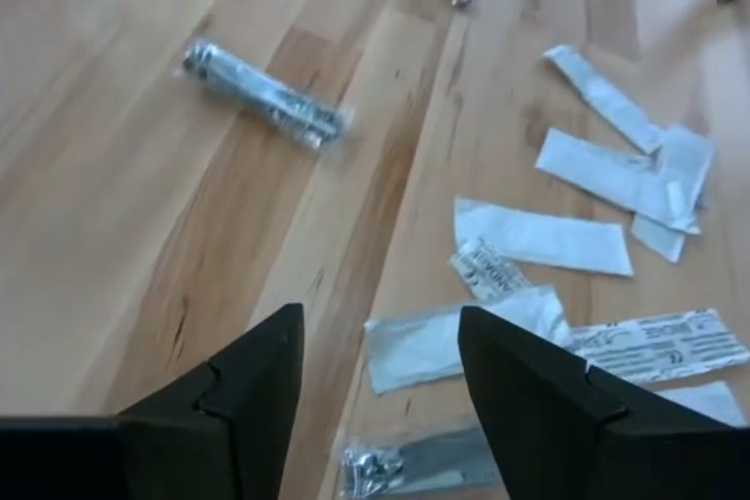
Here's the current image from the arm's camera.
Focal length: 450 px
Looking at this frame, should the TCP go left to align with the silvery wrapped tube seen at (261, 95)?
Yes.
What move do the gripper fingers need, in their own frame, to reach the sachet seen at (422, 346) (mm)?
22 mm right / 40 mm down / 59 mm forward.
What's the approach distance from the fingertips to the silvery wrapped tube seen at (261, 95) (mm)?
Approximately 127 mm.
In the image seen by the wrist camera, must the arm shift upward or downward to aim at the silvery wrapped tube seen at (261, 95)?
Up.
